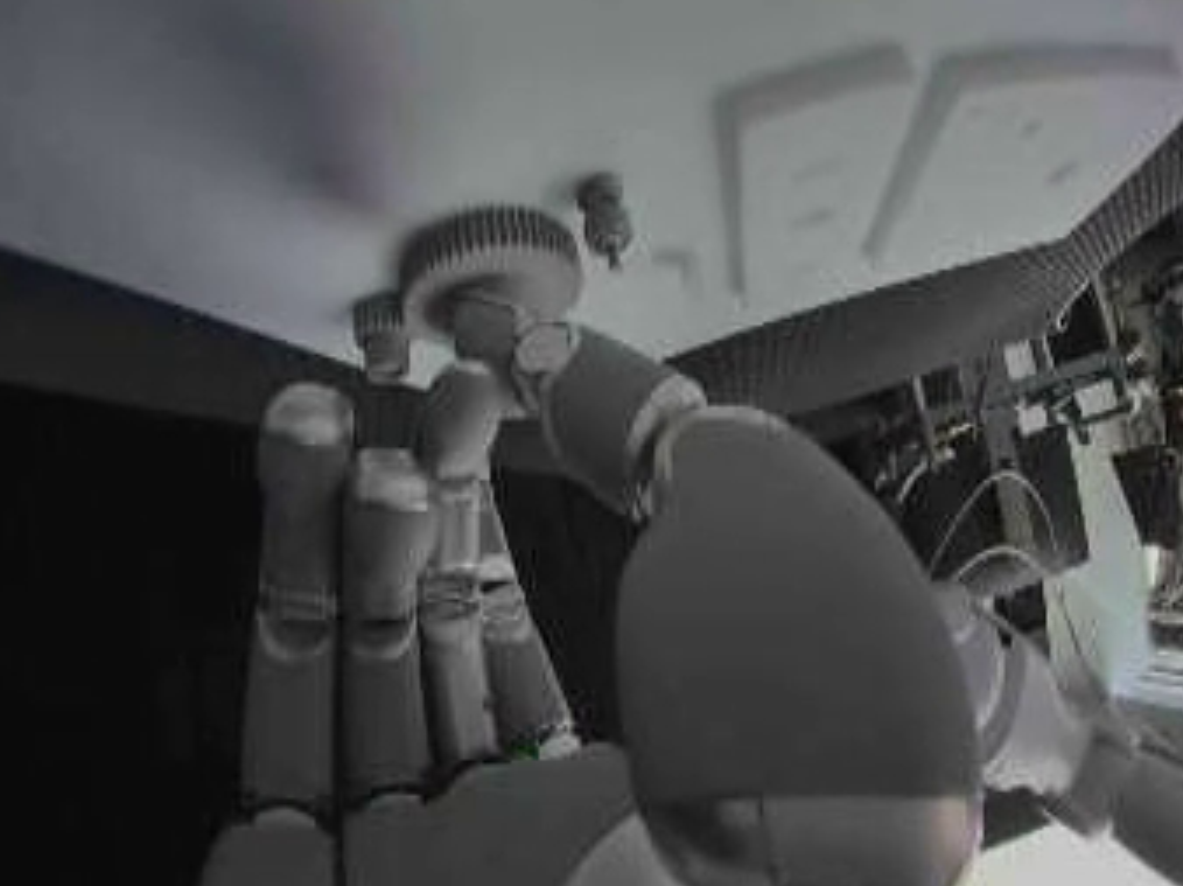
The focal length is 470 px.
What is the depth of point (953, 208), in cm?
15.2
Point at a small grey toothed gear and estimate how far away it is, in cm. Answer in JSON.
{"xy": [516, 253], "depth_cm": 12.6}
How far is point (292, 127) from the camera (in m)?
0.08
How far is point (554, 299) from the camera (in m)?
0.15
